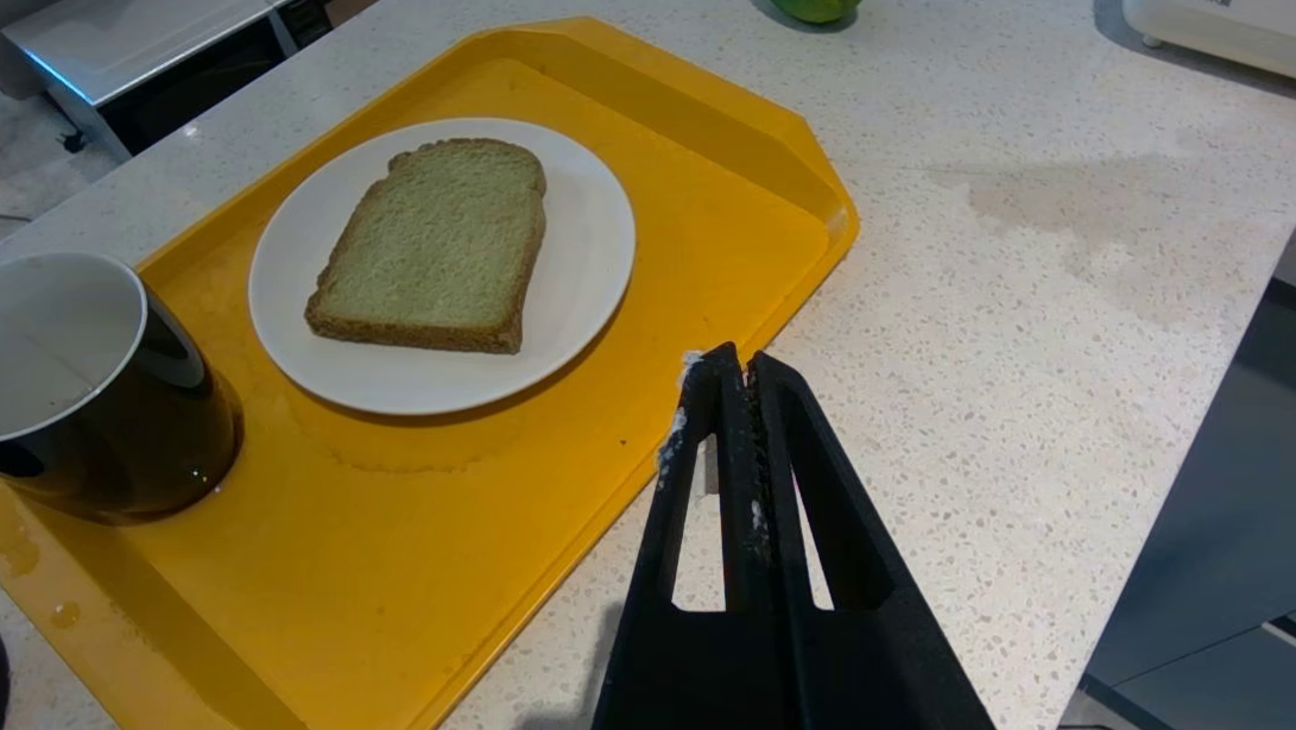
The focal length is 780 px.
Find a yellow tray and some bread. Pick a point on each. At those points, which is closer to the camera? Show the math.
Yellow tray: pixel (411, 540), depth ~ 34.6 cm
Bread: pixel (434, 247), depth ~ 39.7 cm
Comparison: 34.6 < 39.7
Closer to the camera: yellow tray
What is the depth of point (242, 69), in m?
1.52
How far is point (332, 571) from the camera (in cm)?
33.9
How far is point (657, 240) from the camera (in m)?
0.44
